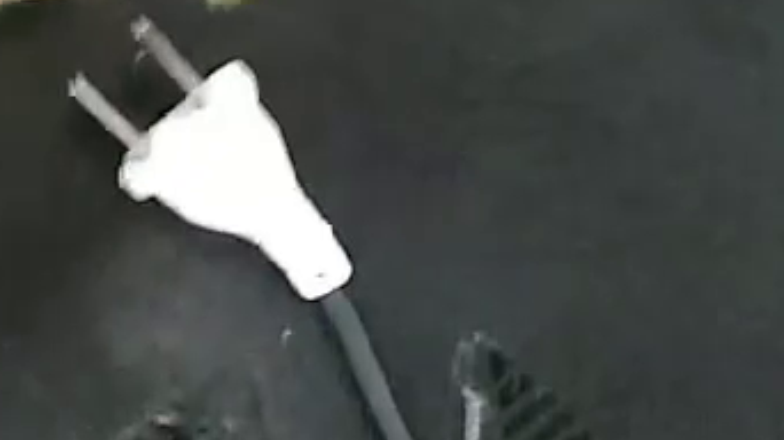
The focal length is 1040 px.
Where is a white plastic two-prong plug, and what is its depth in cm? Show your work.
Pixel: (214, 159)
Edges: (156, 199), (281, 131)
Apparent size = sqrt((281 - 156)^2 + (199 - 131)^2) = 142 px
Real size: about 2.3 cm
Distance = focal length * real size / apparent size = 1040 * 2.3 / 142 = 16.8 cm
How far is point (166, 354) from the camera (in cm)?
17.3
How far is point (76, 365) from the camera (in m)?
0.170
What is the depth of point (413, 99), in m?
0.172
